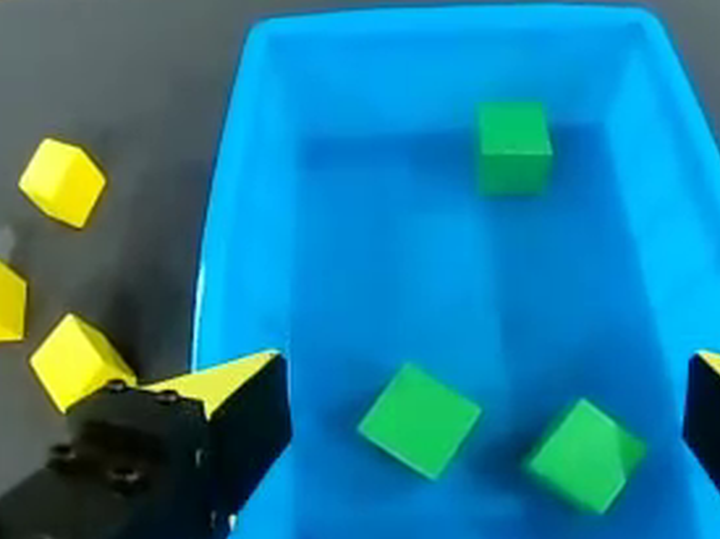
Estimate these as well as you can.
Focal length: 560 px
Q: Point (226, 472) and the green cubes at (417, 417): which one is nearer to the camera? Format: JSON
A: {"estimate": "point (226, 472)"}
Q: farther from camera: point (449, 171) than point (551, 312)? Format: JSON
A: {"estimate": true}
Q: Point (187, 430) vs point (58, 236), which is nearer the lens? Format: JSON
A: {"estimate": "point (187, 430)"}
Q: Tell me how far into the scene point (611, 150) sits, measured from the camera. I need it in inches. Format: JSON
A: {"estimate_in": 9.2}
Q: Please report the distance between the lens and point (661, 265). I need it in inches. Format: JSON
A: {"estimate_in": 7.6}
